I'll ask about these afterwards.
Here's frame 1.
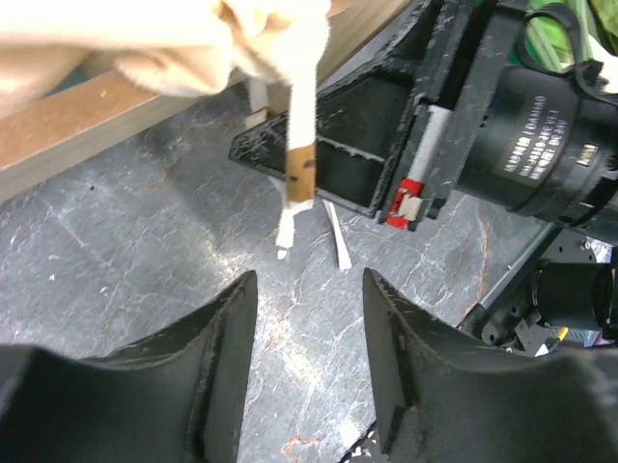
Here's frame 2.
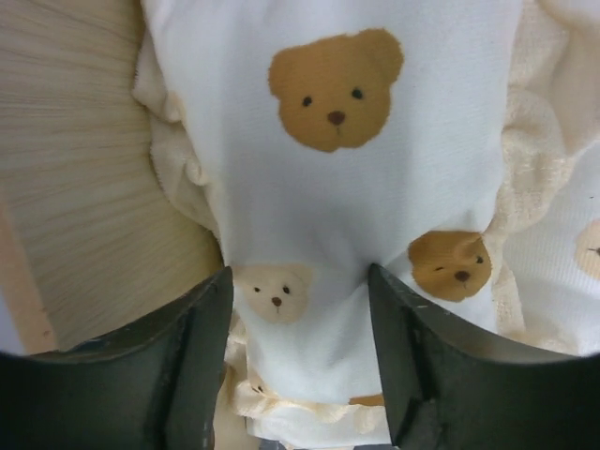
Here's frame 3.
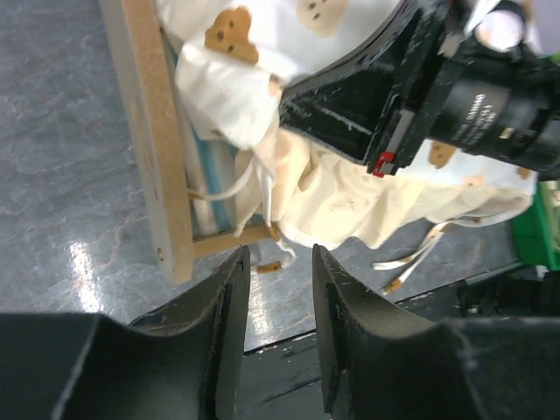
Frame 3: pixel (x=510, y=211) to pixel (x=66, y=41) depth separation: 76 millimetres
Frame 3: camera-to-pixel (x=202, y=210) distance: 292 millimetres
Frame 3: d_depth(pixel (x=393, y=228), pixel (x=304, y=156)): 94 millimetres
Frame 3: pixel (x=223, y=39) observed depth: 202 millimetres
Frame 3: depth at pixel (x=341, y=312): 83 millimetres
